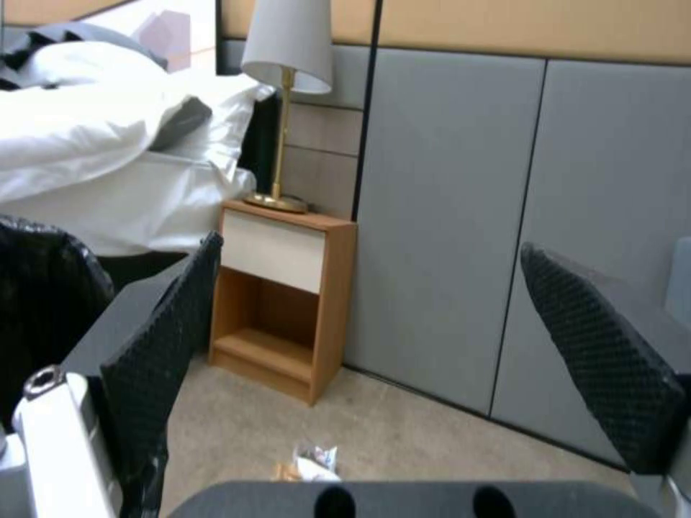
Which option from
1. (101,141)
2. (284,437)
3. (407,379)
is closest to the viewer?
(101,141)

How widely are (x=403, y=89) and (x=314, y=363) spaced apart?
0.721 metres

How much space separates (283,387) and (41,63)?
889 millimetres

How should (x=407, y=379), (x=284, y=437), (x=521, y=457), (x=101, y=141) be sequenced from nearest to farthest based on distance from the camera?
(x=101, y=141) < (x=284, y=437) < (x=521, y=457) < (x=407, y=379)

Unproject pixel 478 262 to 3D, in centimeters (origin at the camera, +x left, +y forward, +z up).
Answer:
(-42.4, 113.7, -0.8)

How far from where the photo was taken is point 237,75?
1361 mm

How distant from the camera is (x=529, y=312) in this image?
43.45 inches

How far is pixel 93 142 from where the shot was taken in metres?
0.715

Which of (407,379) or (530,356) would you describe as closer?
(530,356)

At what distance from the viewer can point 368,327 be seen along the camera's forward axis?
1.276 meters

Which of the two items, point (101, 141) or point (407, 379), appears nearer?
point (101, 141)

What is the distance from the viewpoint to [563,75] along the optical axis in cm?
102.2

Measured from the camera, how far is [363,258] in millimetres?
1257

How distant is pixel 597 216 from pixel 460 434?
24.57 inches

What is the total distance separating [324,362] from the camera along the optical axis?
1.109 m

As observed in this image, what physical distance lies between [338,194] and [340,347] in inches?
16.21

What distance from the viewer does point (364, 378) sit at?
1274 millimetres

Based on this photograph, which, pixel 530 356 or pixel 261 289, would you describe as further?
pixel 261 289

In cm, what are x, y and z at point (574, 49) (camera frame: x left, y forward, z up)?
(-66.0, 101.4, 45.7)

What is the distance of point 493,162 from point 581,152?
9.37 inches

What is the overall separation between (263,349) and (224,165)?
0.460m

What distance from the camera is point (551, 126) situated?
3.413 feet

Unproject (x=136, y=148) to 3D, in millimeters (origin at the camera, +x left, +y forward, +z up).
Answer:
(489, 818, 194)
